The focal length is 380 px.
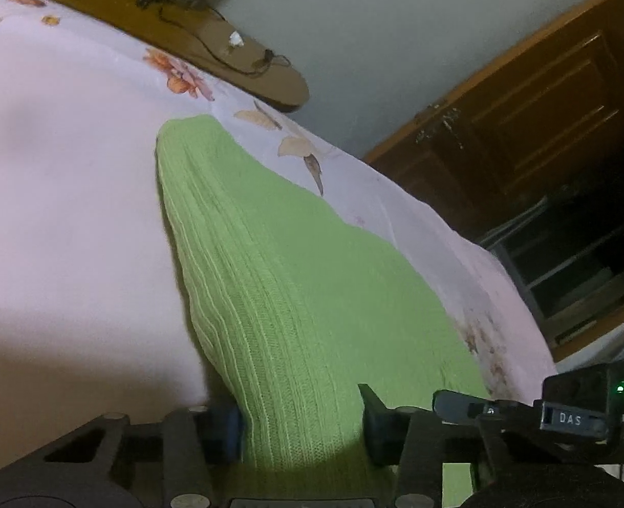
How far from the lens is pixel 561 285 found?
2.696 meters

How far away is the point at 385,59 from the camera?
1051mm

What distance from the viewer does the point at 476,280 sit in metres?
0.556

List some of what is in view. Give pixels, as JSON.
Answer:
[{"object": "green sweater", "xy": [293, 296]}, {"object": "bed", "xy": [21, 254]}]

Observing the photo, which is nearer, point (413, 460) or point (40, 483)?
point (40, 483)

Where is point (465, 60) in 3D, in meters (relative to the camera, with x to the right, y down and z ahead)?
(0.520, -0.676, 1.116)

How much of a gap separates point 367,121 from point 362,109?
0.053m

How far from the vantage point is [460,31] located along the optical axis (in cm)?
101.5

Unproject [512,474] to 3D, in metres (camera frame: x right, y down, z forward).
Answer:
(0.041, 0.042, 0.059)

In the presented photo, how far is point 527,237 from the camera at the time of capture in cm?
289.5

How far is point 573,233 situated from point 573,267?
288 millimetres

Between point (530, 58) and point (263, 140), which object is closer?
point (263, 140)

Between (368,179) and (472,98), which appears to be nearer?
(368,179)

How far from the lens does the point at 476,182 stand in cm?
146.7

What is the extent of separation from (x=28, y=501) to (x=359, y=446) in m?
0.092

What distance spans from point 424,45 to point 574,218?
8.193ft

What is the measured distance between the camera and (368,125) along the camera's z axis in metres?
1.253

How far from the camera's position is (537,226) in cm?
285.4
